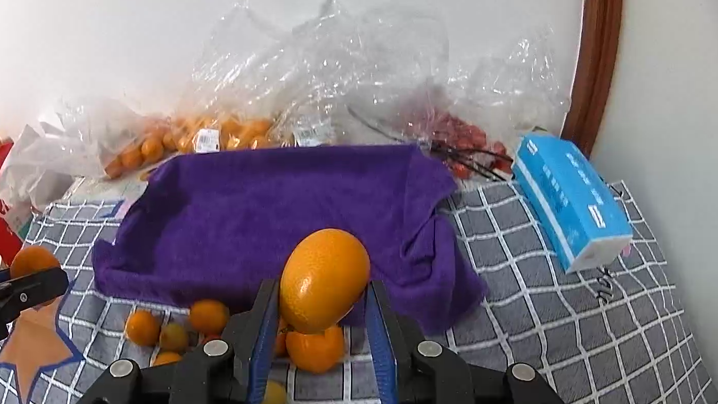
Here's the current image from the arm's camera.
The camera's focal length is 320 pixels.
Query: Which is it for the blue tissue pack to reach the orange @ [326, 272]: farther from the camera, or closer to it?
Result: Closer
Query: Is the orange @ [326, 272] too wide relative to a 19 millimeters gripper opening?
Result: Yes
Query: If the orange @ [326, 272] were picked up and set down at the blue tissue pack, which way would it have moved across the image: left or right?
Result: Right
